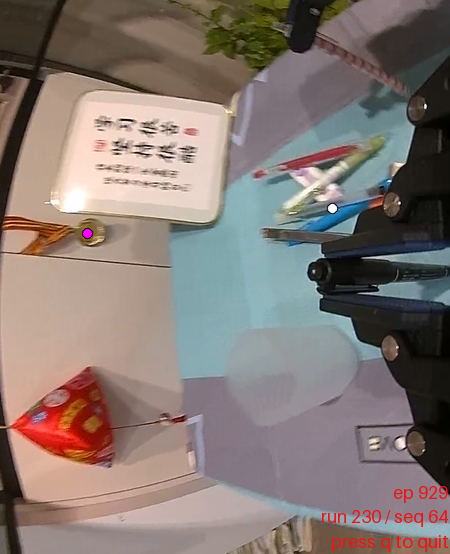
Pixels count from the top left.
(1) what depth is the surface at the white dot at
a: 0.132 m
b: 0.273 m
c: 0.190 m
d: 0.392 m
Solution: b
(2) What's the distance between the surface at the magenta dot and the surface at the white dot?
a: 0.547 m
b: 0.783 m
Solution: a
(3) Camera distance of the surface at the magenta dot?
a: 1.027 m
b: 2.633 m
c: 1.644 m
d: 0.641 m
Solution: d
